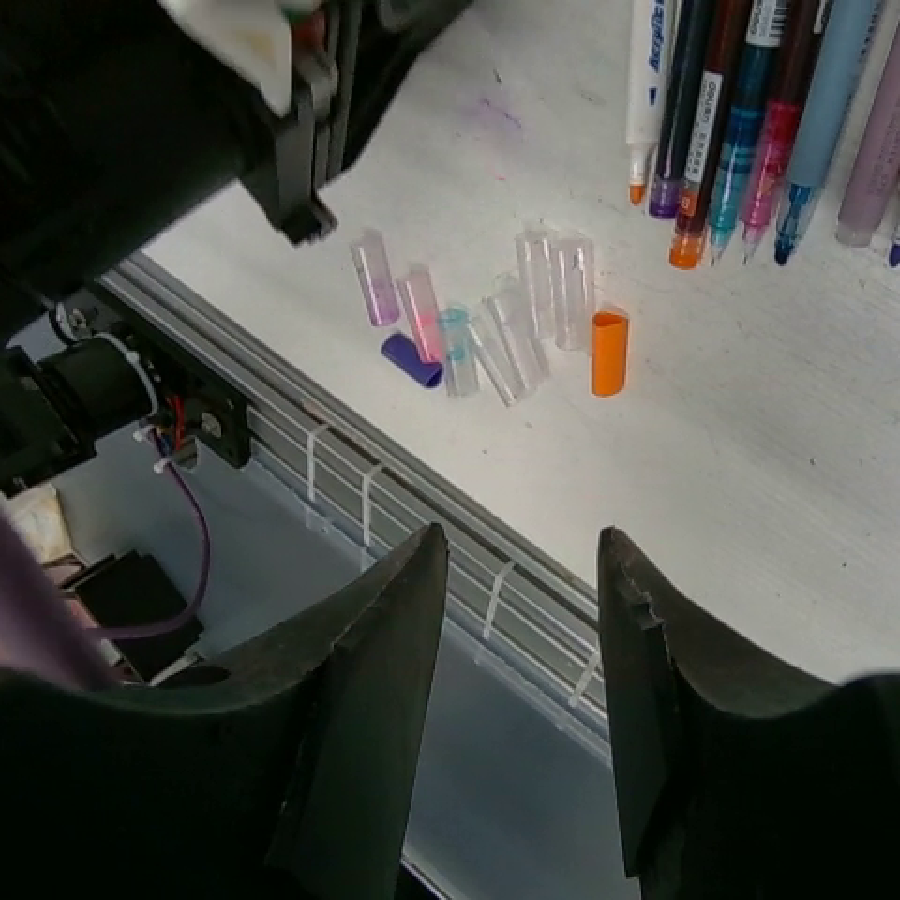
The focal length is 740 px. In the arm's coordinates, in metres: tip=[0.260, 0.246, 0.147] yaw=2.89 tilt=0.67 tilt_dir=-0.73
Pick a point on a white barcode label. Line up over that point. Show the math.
White barcode label: pixel (711, 83)
Spot straight below the gripper: (769, 327)
Offset right in the picture ≈ -0.025 m
Offset up in the picture ≈ 0.071 m
Picture right, in the arm's axes = (cos(yaw), sin(yaw)) = (cos(2.89), sin(2.89)) = (-0.969, 0.249)
Picture up, in the arm's axes = (-sin(yaw), cos(yaw)) = (-0.249, -0.969)
Move = offset right · picture right + offset up · picture up = -0.025 · (-0.969, 0.249) + 0.071 · (-0.249, -0.969) = (0.007, -0.075) m
Goal = tip + move = (0.260, 0.246) + (0.007, -0.075) = (0.267, 0.171) m
Length of the move = √(0.007² + (-0.075)²) = 0.075 m
Lined up already (within 0.02 m)? 0.075 ≥ 0.02, so no
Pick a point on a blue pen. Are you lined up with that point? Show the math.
Blue pen: pixel (820, 135)
Spot straight below the gripper: (769, 327)
Offset right in the picture ≈ 0.007 m
Offset up in the picture ≈ 0.061 m
Picture right, in the arm's axes = (cos(yaw), sin(yaw)) = (cos(2.89), sin(2.89)) = (-0.969, 0.249)
Picture up, in the arm's axes = (-sin(yaw), cos(yaw)) = (-0.249, -0.969)
Move = offset right · picture right + offset up · picture up = 0.007 · (-0.969, 0.249) + 0.061 · (-0.249, -0.969) = (-0.022, -0.057) m
Goal = tip + move = (0.260, 0.246) + (-0.022, -0.057) = (0.238, 0.189) m
Length of the move = √((-0.022)² + (-0.057)²) = 0.061 m
Lined up (within 0.02 m)? 0.061 ≥ 0.02, so no
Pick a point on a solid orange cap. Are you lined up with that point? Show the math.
Solid orange cap: pixel (612, 327)
Spot straight below the gripper: (769, 327)
Offset right in the picture ≈ -0.056 m
Offset up in the picture ≈ -0.012 m
Picture right, in the arm's axes = (cos(yaw), sin(yaw)) = (cos(2.89), sin(2.89)) = (-0.969, 0.249)
Picture up, in the arm's axes = (-sin(yaw), cos(yaw)) = (-0.249, -0.969)
Move = offset right · picture right + offset up · picture up = -0.056 · (-0.969, 0.249) + (-0.012) · (-0.249, -0.969) = (0.057, -0.002) m
Goal = tip + move = (0.260, 0.246) + (0.057, -0.002) = (0.317, 0.244) m
Length of the move = √(0.057² + (-0.002)²) = 0.057 m
Lined up (within 0.02 m)? 0.057 ≥ 0.02, so no
